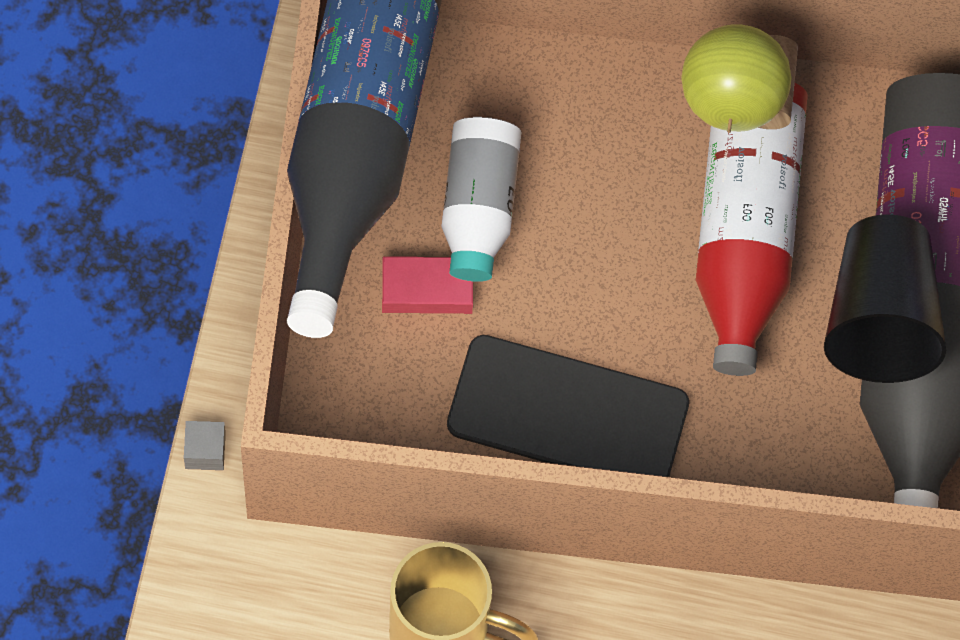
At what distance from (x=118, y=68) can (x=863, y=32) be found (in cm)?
122.1

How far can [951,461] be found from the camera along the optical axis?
2.821m

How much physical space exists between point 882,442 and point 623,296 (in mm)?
218

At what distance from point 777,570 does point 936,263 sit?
237 millimetres

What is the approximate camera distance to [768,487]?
286.9 centimetres

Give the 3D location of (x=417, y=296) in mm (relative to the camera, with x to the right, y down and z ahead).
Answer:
(-44, -16, 2883)

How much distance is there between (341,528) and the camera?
285.0cm

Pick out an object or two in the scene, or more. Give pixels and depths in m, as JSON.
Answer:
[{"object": "cube", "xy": [204, 445], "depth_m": 2.842}]

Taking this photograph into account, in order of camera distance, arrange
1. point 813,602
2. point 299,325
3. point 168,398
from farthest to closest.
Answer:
point 168,398, point 813,602, point 299,325

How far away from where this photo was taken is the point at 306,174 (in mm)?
2706

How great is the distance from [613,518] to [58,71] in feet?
4.459

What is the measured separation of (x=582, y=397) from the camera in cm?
287.7

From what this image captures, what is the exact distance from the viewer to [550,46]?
9.746 ft

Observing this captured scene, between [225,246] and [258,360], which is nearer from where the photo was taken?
[258,360]

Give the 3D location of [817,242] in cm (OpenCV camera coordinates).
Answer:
(23.9, -5.5, 292.8)

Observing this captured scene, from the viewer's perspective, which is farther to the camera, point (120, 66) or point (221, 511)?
point (120, 66)

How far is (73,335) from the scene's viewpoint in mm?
3879

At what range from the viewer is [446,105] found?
295.4cm
